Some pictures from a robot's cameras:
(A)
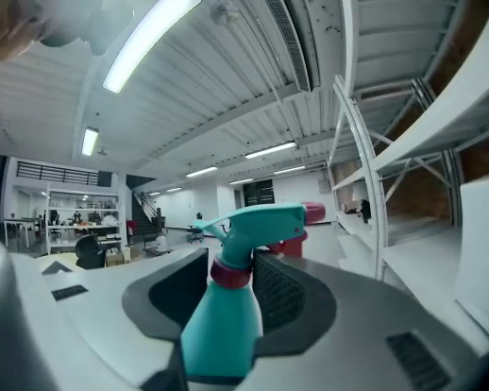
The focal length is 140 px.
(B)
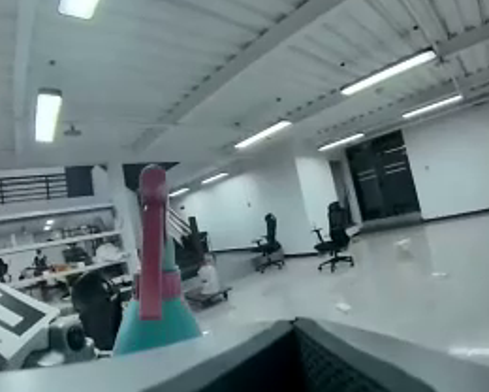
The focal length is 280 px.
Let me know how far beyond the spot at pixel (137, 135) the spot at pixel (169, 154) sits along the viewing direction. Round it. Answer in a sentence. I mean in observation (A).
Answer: Measured from the camera, the spot at pixel (169, 154) sits behind the spot at pixel (137, 135) by 3 ft.
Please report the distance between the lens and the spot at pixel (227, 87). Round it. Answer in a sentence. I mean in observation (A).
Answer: From the lens, the spot at pixel (227, 87) is about 5 ft away.
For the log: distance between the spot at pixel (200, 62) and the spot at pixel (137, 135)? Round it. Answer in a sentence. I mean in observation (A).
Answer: Measured in 3D, the distance from the spot at pixel (200, 62) to the spot at pixel (137, 135) is 7 ft.
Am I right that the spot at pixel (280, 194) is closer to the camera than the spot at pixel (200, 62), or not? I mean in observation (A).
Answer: no
